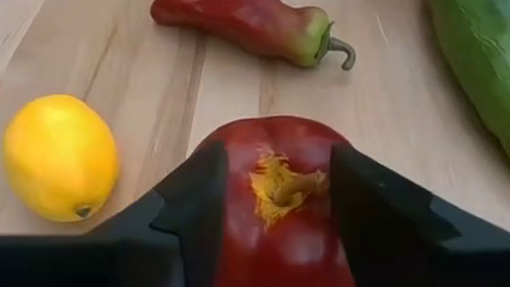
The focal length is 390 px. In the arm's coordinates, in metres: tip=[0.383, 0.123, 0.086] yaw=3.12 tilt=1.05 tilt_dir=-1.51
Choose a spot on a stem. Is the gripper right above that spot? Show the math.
Stem: pixel (286, 189)
Going straight down, the gripper lands at: (287, 173)
Error right in the picture ≈ -0.001 m
Error up in the picture ≈ -0.006 m
Picture right, in the arm's axes = (cos(yaw), sin(yaw)) = (cos(3.12), sin(3.12)) = (-1.000, 0.022)
Picture up, in the arm's axes = (-sin(yaw), cos(yaw)) = (-0.022, -1.000)
Move = error right × picture right + error up × picture up = -0.001 × (-1.000, 0.022) + (-0.006) × (-0.022, -1.000) = (0.001, 0.006) m
New position = tip + move = (0.383, 0.123) + (0.001, 0.006) = (0.384, 0.129) m
Length of the move = √(0.001² + 0.006²) = 0.006 m
Lined up (within 0.02 m)? 0.006 < 0.02, so yes
